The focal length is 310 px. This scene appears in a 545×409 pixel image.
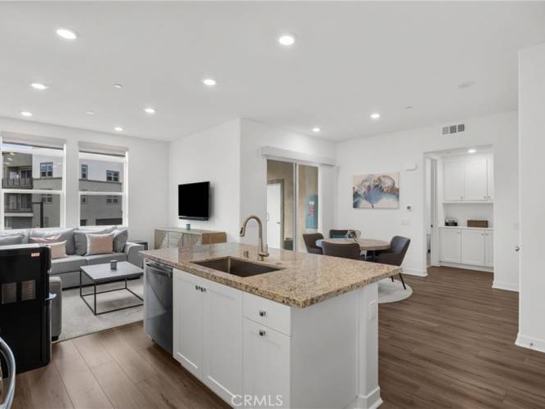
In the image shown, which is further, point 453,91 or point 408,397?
point 453,91

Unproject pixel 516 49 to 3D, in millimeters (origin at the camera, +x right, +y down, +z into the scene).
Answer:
(2316, -1465, 2864)

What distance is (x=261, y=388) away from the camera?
169cm

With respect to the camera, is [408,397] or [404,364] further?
[404,364]

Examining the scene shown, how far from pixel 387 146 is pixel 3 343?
629 centimetres

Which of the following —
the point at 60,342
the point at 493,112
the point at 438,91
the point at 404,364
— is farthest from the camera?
the point at 493,112

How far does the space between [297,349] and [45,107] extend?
5203mm

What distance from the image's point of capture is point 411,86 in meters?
3.78

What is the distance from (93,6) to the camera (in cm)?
234

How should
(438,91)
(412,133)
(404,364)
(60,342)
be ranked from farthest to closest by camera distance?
(412,133) → (438,91) → (60,342) → (404,364)

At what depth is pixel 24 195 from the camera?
5570mm

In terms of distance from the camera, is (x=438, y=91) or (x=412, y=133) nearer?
(x=438, y=91)

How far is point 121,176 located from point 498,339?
6.85 meters

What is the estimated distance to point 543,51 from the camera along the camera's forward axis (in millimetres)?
2742

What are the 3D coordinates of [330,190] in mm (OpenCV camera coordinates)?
(1325, -322, 6993)

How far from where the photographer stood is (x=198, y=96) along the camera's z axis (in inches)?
166

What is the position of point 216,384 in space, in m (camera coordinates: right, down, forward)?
(-0.37, 1.19, 2.07)

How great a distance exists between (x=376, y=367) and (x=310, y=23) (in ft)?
8.61

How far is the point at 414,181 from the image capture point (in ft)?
19.0

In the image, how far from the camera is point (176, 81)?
373cm

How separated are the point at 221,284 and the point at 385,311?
259 centimetres

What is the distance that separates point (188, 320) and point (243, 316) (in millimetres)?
740

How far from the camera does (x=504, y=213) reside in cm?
482
